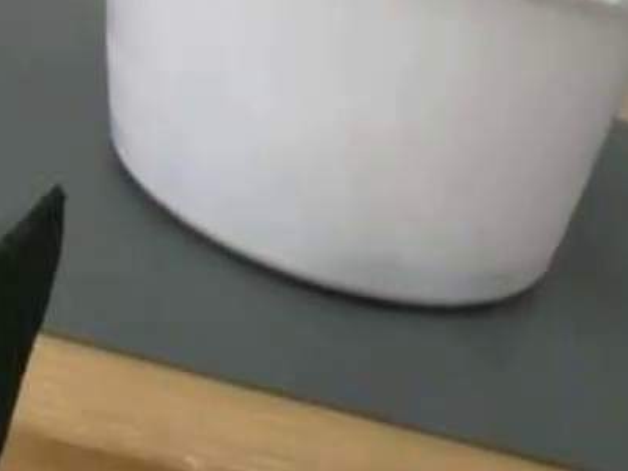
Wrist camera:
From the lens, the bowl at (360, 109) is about 9 inches away.
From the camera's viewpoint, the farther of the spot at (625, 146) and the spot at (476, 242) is the spot at (625, 146).
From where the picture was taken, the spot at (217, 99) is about 9 inches away.
